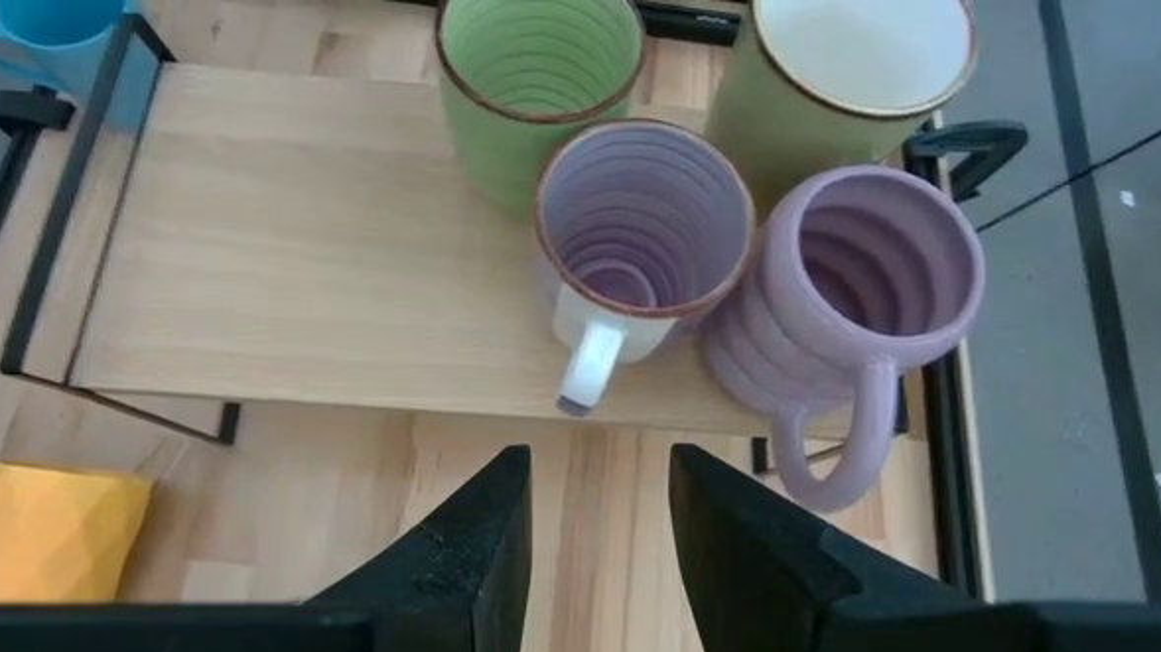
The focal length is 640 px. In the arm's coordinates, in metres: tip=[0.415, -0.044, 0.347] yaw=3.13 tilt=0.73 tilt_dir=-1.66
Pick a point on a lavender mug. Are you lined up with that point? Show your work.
Lavender mug: at (903, 243)
Spot straight below the gripper: (528, 565)
Offset right in the picture ≈ 0.148 m
Offset up in the picture ≈ 0.120 m
Picture right, in the arm's axes = (cos(yaw), sin(yaw)) = (cos(3.13), sin(3.13)) = (-1.000, 0.012)
Picture up, in the arm's axes = (-sin(yaw), cos(yaw)) = (-0.012, -1.000)
Move = offset right · picture right + offset up · picture up = 0.148 · (-1.000, 0.012) + 0.120 · (-0.012, -1.000) = (-0.149, -0.118) m
Goal = tip + move = (0.415, -0.044) + (-0.149, -0.118) = (0.266, -0.162) m
Length of the move = √((-0.149)² + (-0.118)²) = 0.190 m
Lined up (within 0.02 m)? 0.190 ≥ 0.02, so no
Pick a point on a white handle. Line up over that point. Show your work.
White handle: at (594, 361)
Spot straight below the gripper: (528, 565)
Offset right in the picture ≈ 0.014 m
Offset up in the picture ≈ 0.063 m
Picture right, in the arm's axes = (cos(yaw), sin(yaw)) = (cos(3.13), sin(3.13)) = (-1.000, 0.012)
Picture up, in the arm's axes = (-sin(yaw), cos(yaw)) = (-0.012, -1.000)
Move = offset right · picture right + offset up · picture up = 0.014 · (-1.000, 0.012) + 0.063 · (-0.012, -1.000) = (-0.015, -0.063) m
Goal = tip + move = (0.415, -0.044) + (-0.015, -0.063) = (0.400, -0.107) m
Length of the move = √((-0.015)² + (-0.063)²) = 0.065 m
Lined up before the move (within 0.02 m)? 0.065 ≥ 0.02, so no
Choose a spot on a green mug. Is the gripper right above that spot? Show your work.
Green mug: at (541, 58)
Spot straight below the gripper: (528, 565)
Offset right in the picture ≈ -0.007 m, after correcting for the viewing angle (in raw pixels, the point is right of the landing spot)
Offset up in the picture ≈ 0.208 m
Picture right, in the arm's axes = (cos(yaw), sin(yaw)) = (cos(3.13), sin(3.13)) = (-1.000, 0.012)
Picture up, in the arm's axes = (-sin(yaw), cos(yaw)) = (-0.012, -1.000)
Move = offset right · picture right + offset up · picture up = -0.007 · (-1.000, 0.012) + 0.208 · (-0.012, -1.000) = (0.005, -0.208) m
Goal = tip + move = (0.415, -0.044) + (0.005, -0.208) = (0.420, -0.252) m
Length of the move = √(0.005² + (-0.208)²) = 0.208 m
Lined up (within 0.02 m)? 0.208 ≥ 0.02, so no
